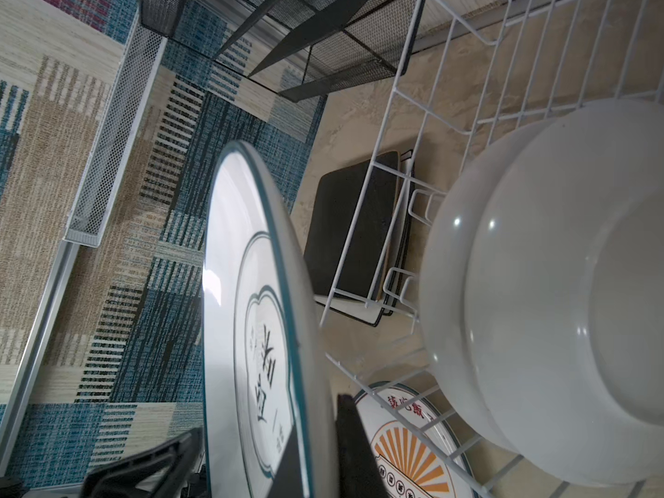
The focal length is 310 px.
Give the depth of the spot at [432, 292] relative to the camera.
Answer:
6.9 inches
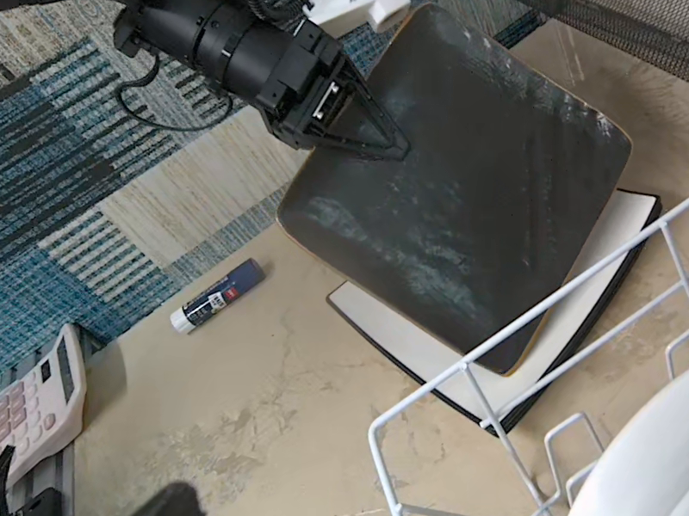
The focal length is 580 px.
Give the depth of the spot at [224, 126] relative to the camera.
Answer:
28.8 inches
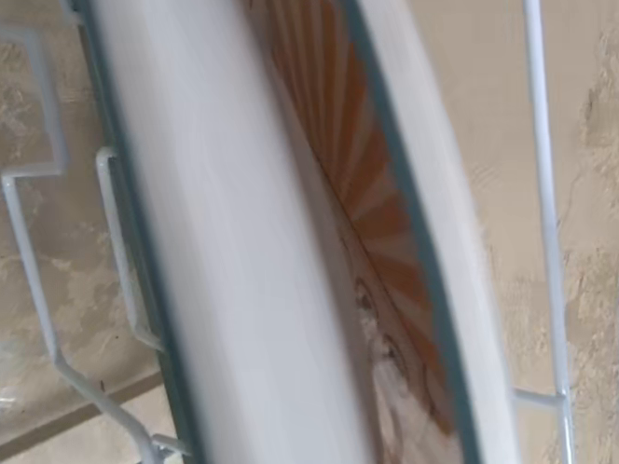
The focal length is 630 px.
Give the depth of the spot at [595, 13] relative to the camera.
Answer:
16.1 inches
